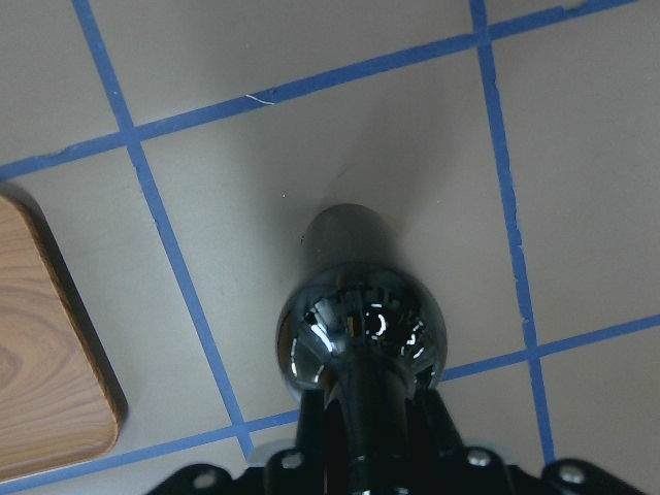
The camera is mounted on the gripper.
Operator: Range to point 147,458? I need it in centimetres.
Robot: 39.2
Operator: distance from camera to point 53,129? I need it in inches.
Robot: 12.4
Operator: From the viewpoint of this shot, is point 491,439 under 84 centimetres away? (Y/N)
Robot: Y
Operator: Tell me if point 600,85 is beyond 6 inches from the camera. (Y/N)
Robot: Y
